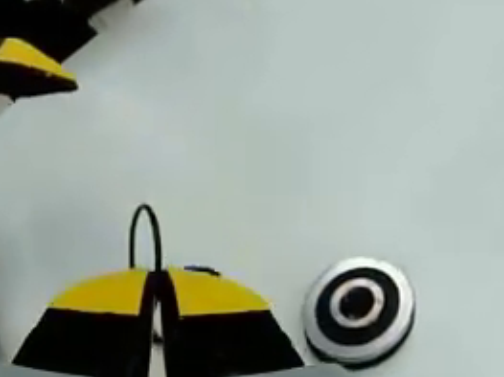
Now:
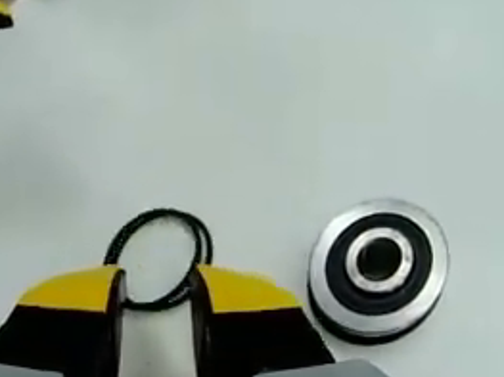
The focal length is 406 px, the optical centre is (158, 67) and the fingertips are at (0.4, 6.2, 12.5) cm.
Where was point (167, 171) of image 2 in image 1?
[194, 229]
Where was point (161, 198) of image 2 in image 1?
[188, 252]
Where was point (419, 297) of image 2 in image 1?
[389, 330]
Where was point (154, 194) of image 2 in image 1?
[184, 248]
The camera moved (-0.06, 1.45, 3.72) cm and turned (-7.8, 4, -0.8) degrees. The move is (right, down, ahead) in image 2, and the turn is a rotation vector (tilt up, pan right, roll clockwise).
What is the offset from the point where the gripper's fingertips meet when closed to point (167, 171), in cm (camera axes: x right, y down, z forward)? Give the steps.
Same point in image 1: (194, 229)
Lens distortion: small
Corrected for the turn = (194, 229) rotated by (7.8, -4, 0.8) degrees = (163, 168)
Disparity in x = 163 - 167 = -4 px, too small to triangulate
Estimated depth ≈ 18.2 cm
Right of the camera = (x - centre x) · depth / focal length = (167 - 158) · 18.2 / 406 = 0.4 cm
Down from the camera = (y - centre y) · depth / focal length = (171 - 67) · 18.2 / 406 = 4.7 cm
From the fingertips = (right, down, depth) - fingertips = (0.4, 4.7, 18.2) - (0.4, 6.2, 12.5) = (0.0, -1.5, 5.7) cm
Between the fingers? no
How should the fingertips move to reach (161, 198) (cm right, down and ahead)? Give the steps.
Same point in image 1: (188, 252)
Lens distortion: too large to triangulate
Estimated depth ≈ 17.2 cm
Right of the camera ≈ 0.1 cm
Down from the camera ≈ 5.8 cm
From the fingertips = (right, down, depth) - fingertips = (0.1, 5.8, 17.2) - (0.4, 6.2, 12.5) = (-0.3, -0.4, 4.7) cm
Between the fingers? no
